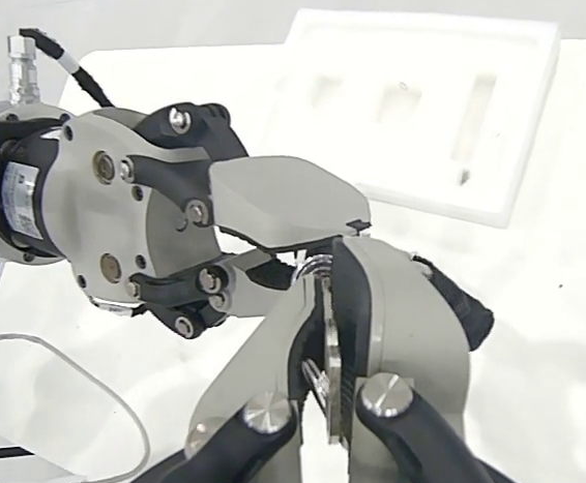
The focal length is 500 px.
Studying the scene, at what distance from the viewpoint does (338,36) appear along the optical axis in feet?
1.932

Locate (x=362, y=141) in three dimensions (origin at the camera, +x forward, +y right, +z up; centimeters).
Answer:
(54.3, 6.7, 10.6)

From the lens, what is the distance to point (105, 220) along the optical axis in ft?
0.645

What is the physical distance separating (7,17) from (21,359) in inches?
77.41

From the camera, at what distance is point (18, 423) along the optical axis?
70.0 cm

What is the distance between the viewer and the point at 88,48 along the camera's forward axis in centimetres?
188.7

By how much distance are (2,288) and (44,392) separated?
202mm

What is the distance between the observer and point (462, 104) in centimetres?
50.5

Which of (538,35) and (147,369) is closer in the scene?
(538,35)

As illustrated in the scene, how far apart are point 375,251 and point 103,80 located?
2.670 feet

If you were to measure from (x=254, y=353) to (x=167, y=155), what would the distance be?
9.7 cm

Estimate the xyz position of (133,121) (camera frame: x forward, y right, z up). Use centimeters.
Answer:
(19.2, -6.1, 4.3)

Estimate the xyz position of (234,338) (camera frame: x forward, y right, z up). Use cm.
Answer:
(58.2, -7.7, -11.7)

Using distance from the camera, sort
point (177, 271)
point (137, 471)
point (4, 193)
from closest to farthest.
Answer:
point (177, 271) → point (4, 193) → point (137, 471)

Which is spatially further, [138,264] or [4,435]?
[4,435]

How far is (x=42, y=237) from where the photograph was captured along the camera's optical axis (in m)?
0.215

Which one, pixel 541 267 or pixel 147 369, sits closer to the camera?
pixel 541 267

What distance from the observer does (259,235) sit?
15.6 cm

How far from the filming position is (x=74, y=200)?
20.2 centimetres

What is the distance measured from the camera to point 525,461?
414 mm

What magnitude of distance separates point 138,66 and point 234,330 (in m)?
0.453

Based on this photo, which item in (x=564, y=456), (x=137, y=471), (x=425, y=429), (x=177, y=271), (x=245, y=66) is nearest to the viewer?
(x=425, y=429)
